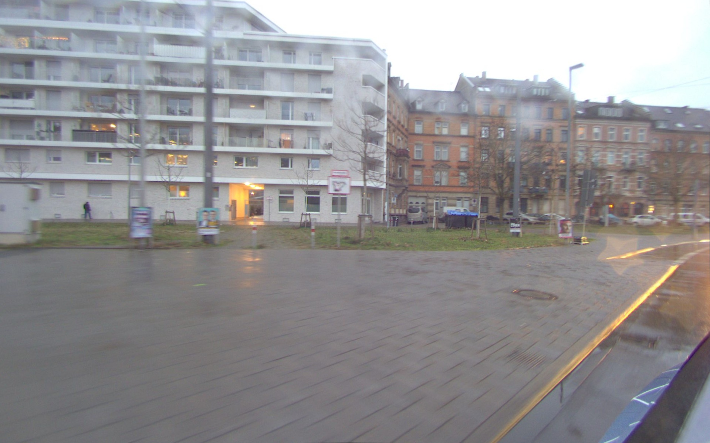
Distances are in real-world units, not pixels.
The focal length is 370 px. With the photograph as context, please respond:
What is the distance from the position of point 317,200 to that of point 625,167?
50655 millimetres

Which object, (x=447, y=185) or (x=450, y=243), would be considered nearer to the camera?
(x=450, y=243)

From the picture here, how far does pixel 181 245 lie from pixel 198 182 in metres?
27.7

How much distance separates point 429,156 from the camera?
54288 millimetres

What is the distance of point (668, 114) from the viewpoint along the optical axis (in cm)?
6062

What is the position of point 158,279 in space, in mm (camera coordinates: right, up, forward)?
(-3509, -1091, 6715)

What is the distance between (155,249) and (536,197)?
57308 millimetres

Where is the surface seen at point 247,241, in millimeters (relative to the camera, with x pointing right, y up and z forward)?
(-3888, -889, 13875)

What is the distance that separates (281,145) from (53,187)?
22764 millimetres

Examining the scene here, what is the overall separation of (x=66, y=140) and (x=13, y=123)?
19.4 feet

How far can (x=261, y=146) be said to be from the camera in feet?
120

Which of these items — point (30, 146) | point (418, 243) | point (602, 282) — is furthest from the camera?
point (30, 146)

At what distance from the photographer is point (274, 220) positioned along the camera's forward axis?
37.9 meters

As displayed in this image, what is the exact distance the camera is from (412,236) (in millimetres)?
19361

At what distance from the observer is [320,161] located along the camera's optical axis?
37.8 metres

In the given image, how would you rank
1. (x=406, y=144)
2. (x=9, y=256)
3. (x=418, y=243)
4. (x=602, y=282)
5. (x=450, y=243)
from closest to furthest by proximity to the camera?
(x=602, y=282)
(x=9, y=256)
(x=418, y=243)
(x=450, y=243)
(x=406, y=144)

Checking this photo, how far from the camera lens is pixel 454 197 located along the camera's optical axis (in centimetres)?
5475

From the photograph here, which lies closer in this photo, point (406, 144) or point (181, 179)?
point (181, 179)

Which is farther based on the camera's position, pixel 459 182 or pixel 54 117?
pixel 459 182

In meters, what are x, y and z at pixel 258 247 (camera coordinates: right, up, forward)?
(-2.97, -0.93, 11.89)

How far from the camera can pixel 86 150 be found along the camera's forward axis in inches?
1415

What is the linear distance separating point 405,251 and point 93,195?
121ft

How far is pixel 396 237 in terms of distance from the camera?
18.6m
